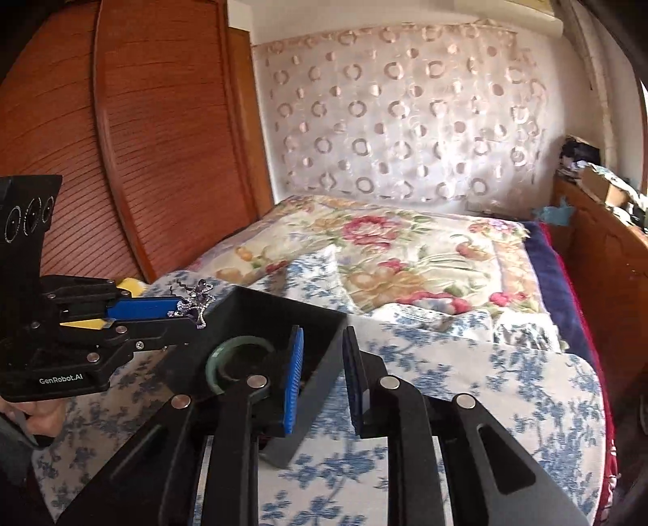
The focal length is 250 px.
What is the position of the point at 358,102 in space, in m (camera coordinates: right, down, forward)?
(0.272, -1.309, 1.582)

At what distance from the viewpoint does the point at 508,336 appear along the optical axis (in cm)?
48.6

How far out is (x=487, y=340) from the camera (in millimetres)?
452

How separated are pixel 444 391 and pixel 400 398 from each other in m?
0.15

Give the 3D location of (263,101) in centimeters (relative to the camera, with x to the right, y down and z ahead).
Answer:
(-54.2, -155.5, 182.7)

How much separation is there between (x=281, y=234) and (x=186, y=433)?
42.24 inches

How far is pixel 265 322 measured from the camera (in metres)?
0.24

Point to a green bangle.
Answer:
(239, 356)

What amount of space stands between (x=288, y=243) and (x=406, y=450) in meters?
1.02

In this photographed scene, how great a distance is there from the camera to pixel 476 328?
48.1 cm

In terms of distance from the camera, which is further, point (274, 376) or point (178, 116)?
point (178, 116)

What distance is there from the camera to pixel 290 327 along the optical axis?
0.23m

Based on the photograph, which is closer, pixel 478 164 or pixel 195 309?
pixel 195 309

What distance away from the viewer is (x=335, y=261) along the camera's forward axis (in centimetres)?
88.5

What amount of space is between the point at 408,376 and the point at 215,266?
78.9cm

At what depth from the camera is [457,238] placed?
37.40 inches

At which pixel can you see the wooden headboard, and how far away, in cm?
(122,162), 60.5 cm

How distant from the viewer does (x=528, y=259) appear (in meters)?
0.76

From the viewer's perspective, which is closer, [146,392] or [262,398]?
[262,398]
